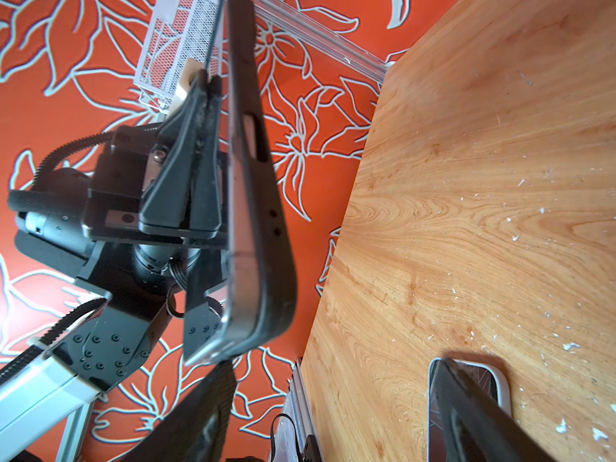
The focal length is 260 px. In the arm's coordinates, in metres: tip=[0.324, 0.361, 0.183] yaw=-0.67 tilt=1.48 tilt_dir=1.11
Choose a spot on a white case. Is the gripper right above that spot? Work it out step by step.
White case: pixel (499, 384)
Going straight down, the gripper lands at: (614, 425)
Offset right in the image ≈ -0.046 m
Offset up in the image ≈ 0.032 m
Image right, in the arm's axes = (cos(yaw), sin(yaw)) = (cos(-0.67), sin(-0.67)) = (0.784, -0.621)
Image up, in the arm's axes = (-sin(yaw), cos(yaw)) = (0.621, 0.784)
Move = offset right * image right + offset up * image up = -0.046 * (0.784, -0.621) + 0.032 * (0.621, 0.784) = (-0.016, 0.054) m
New position = tip + move = (0.324, 0.361) + (-0.016, 0.054) = (0.308, 0.415) m
Distance to move = sqrt((-0.016)^2 + 0.054^2) = 0.056 m
Lined up (within 0.02 m)? 0.056 >= 0.02, so no
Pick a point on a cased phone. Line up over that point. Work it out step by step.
Cased phone: pixel (261, 208)
Going straight down, the gripper lands at: (614, 425)
Offset right in the image ≈ 0.044 m (as if seen from straight overhead; perspective puts the point's pixel left of the landing spot)
Offset up in the image ≈ 0.015 m
Image right, in the arm's axes = (cos(yaw), sin(yaw)) = (cos(-0.67), sin(-0.67)) = (0.784, -0.621)
Image up, in the arm's axes = (-sin(yaw), cos(yaw)) = (0.621, 0.784)
Move = offset right * image right + offset up * image up = 0.044 * (0.784, -0.621) + 0.015 * (0.621, 0.784) = (0.044, -0.016) m
New position = tip + move = (0.324, 0.361) + (0.044, -0.016) = (0.368, 0.345) m
Distance to move = sqrt(0.044^2 + (-0.016)^2) = 0.047 m
Lined up already (within 0.02 m)? 0.047 >= 0.02, so no
